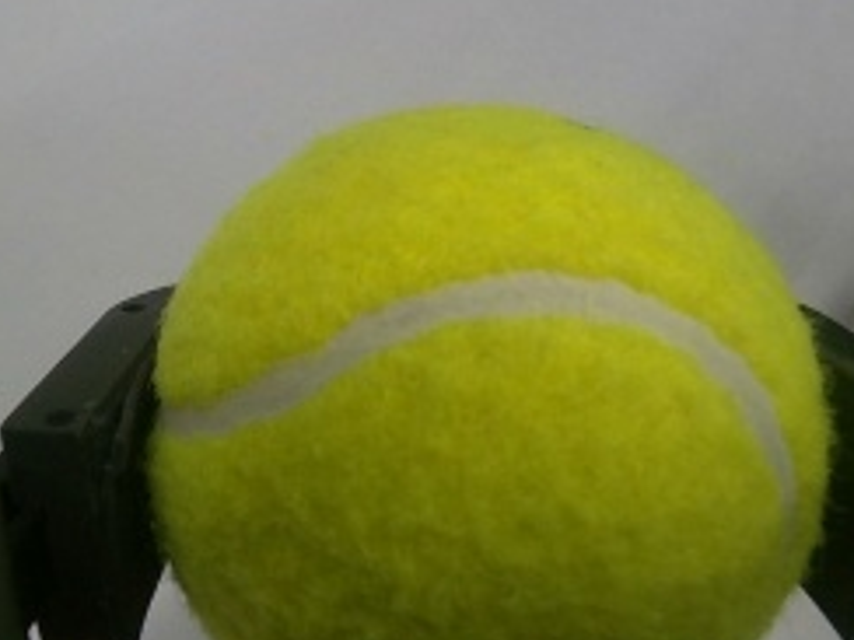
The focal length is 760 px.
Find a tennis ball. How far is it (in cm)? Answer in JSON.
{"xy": [491, 438], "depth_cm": 5.8}
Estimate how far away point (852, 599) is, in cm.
7.9
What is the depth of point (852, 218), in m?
0.34
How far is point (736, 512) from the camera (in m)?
0.06
